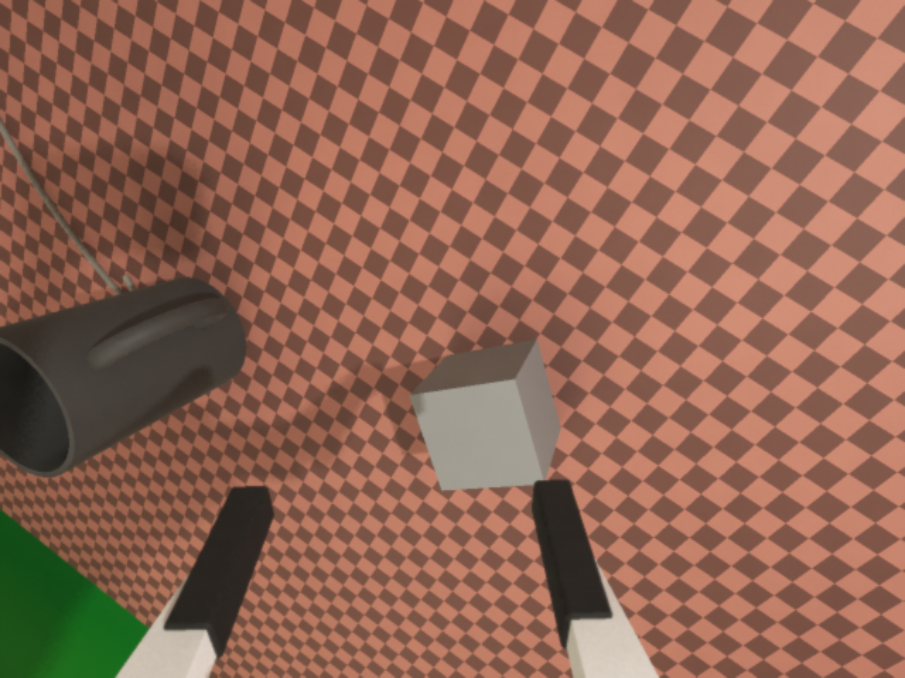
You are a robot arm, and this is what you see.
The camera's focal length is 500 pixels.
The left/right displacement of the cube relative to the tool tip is three centimetres right.
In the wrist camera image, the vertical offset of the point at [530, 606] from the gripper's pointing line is twenty centimetres down.
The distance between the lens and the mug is twenty-four centimetres.
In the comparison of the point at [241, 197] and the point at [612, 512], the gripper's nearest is the point at [612, 512].
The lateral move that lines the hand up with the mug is fourteen centimetres left.
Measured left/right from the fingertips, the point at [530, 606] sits six centimetres right.
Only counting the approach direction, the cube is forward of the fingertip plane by nine centimetres.
